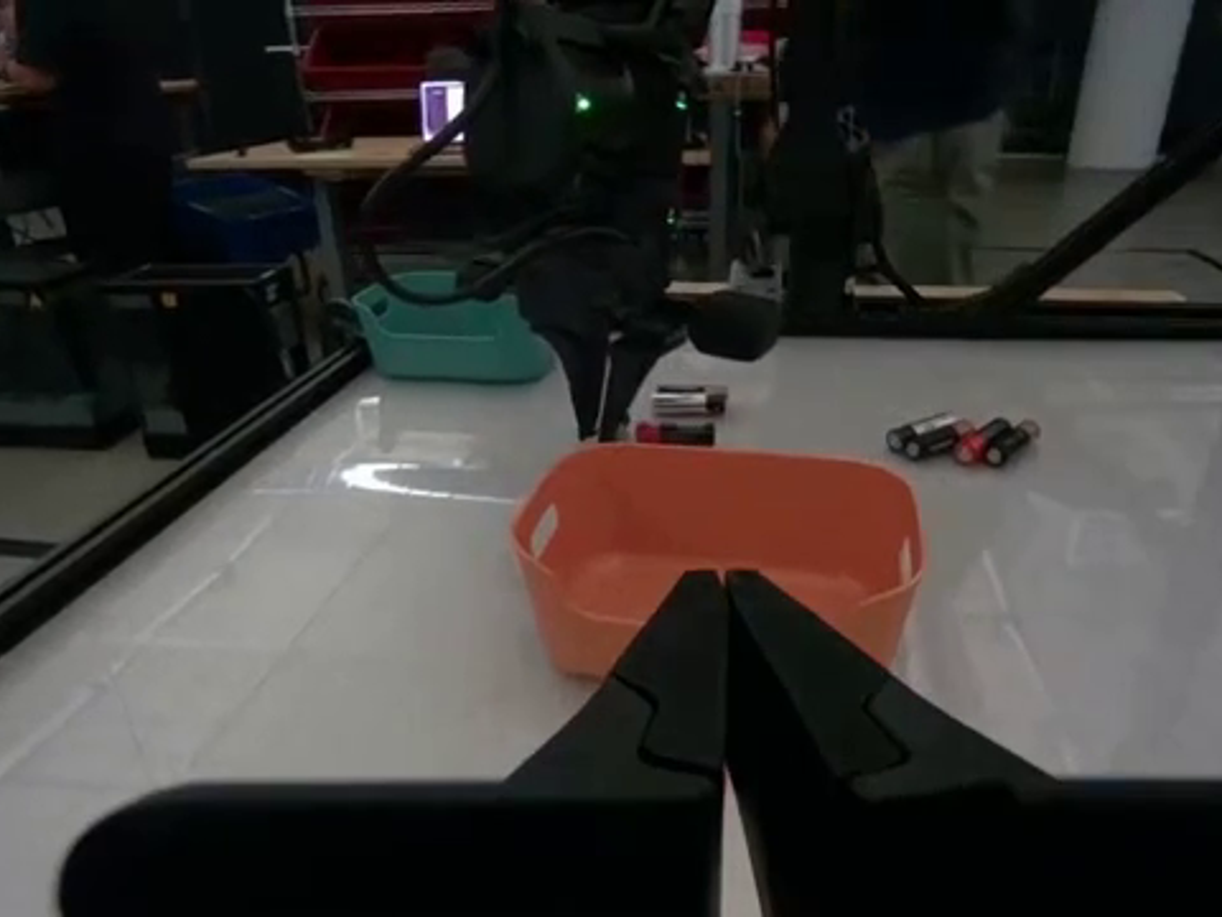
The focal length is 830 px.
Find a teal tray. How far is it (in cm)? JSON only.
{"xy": [469, 342], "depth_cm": 59.8}
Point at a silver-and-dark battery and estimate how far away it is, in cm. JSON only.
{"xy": [938, 421], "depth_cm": 50.6}
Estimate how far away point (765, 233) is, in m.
0.72
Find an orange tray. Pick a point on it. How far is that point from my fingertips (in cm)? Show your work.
Where the fingertips would meet: pixel (718, 610), depth ≈ 11.0 cm
Orange tray: pixel (640, 513), depth ≈ 38.1 cm
Forward = object depth − fingertip depth = 38.1 − 11.0 = 27.1 cm
Right of the fingertips ≈ -1.1 cm
Down from the fingertips ≈ 0.3 cm
Straight-line distance = √(forward² + right² + down²) = √(27.1² + (-1.1)² + 0.3²) = 27.1 cm
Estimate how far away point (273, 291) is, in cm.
232.2
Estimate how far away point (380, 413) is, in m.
0.56
